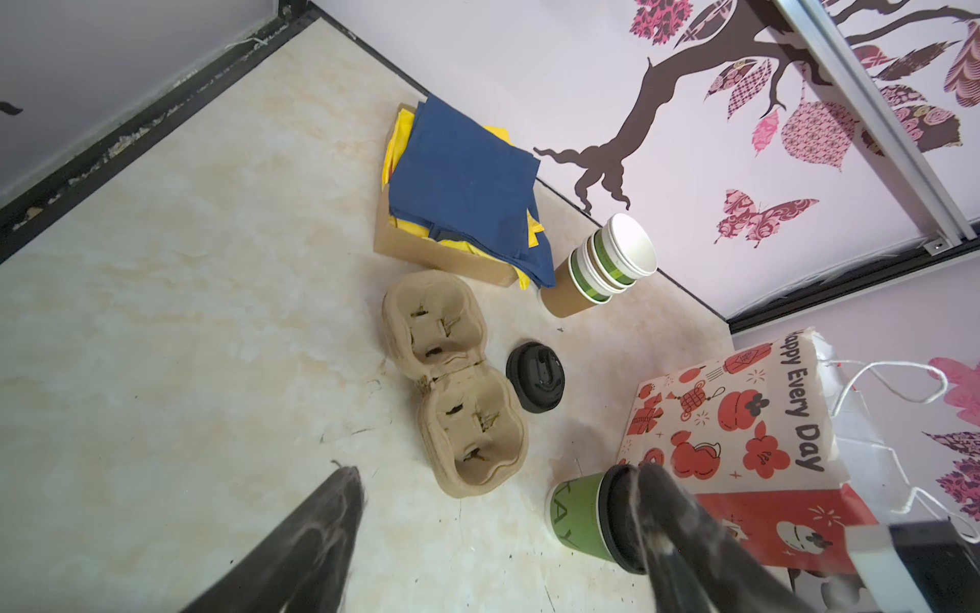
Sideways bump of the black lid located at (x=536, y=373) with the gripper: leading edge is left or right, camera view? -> Right.
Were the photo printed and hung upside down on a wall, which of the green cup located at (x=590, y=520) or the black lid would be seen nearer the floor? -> The black lid.
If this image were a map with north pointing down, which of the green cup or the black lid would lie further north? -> The green cup.
